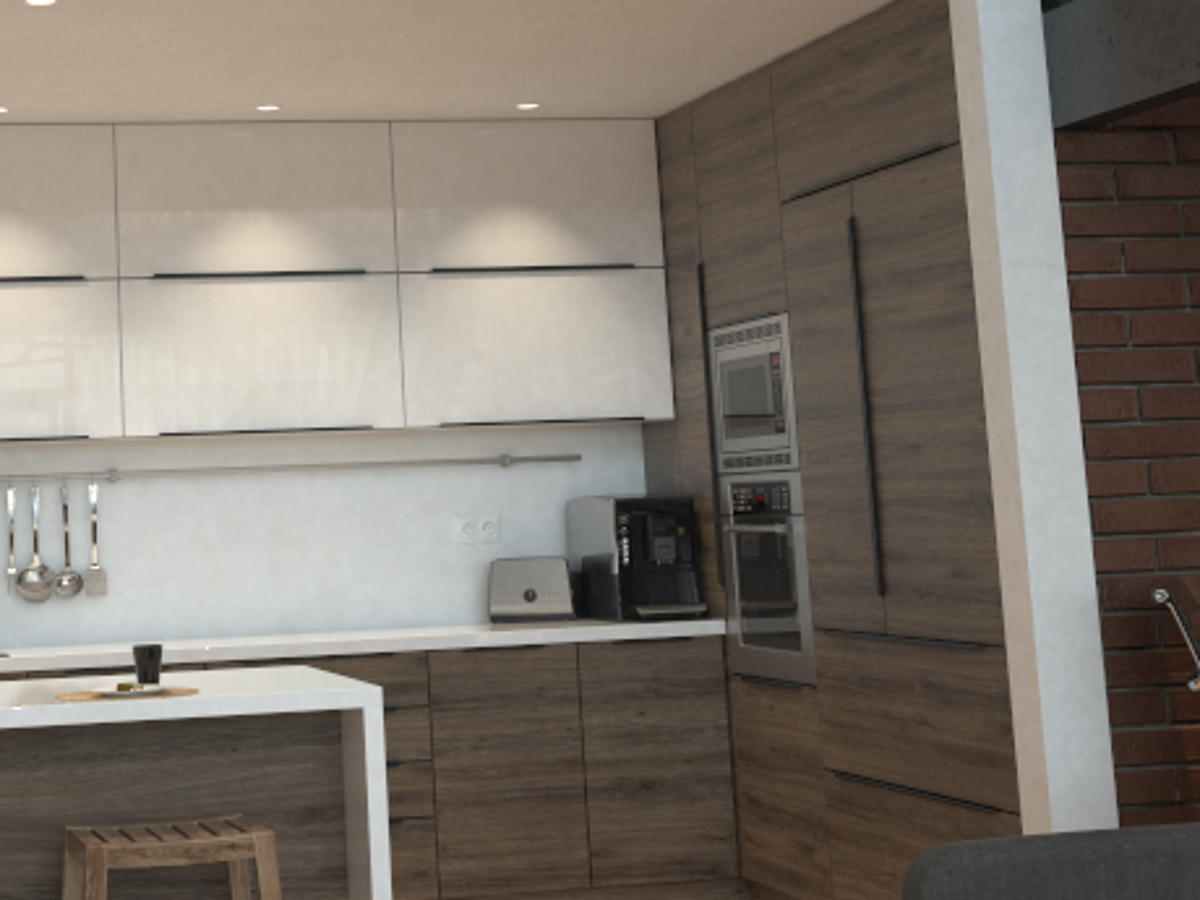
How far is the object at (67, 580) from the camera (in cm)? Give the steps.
Endpoints: (36, 484), (36, 604)
Real size ≈ 36.5 cm
Size in pixels = 604 − 484 = 120 px
Focal length ≈ 2310 px
Depth = focal length × real size / size in pixels = 2310 × 36.5 / 120 = 702.6 cm
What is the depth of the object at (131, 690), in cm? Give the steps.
Endpoints: (90, 692), (182, 690)
Real size ≈ 19.1 cm
Size in pixels = √((182 − 90)² + (692 − 690)²) = 92 px
Depth = focal length × real size / size in pixels = 2310 × 19.1 / 92 = 479.6 cm
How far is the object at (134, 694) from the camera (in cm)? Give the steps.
Endpoints: (56, 696), (197, 692)
Real size ≈ 29.7 cm
Size in pixels = √((197 − 56)² + (696 − 692)²) = 141 px
Depth = focal length × real size / size in pixels = 2310 × 29.7 / 141 = 486.6 cm
